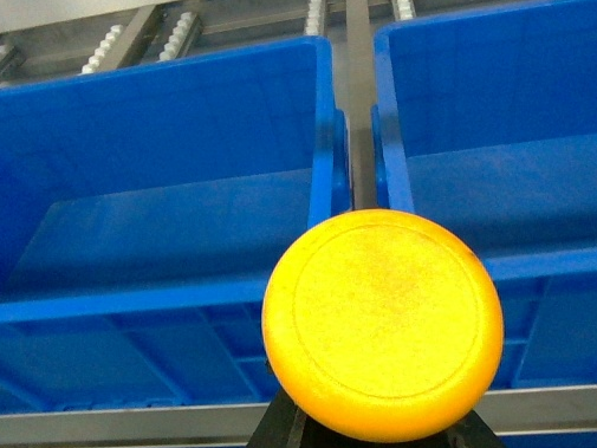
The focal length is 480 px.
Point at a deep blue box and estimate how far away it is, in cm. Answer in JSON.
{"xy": [531, 121], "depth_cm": 53.0}
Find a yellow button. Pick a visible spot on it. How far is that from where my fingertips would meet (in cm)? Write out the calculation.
Where the fingertips would meet: pixel (363, 382), depth ≈ 10.1 cm
Yellow button: pixel (384, 328), depth ≈ 6.8 cm
Forward = object depth − fingertip depth = 6.8 − 10.1 = -3.3 cm
Right of the fingertips ≈ 0.0 cm
Down from the fingertips ≈ -1.5 cm
Total distance = √(forward² + right² + down²) = √((-3.3)² + 0.0² + (-1.5)²) = 3.6 cm
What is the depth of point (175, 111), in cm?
52.6
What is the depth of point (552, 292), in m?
0.269
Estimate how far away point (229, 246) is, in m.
0.534
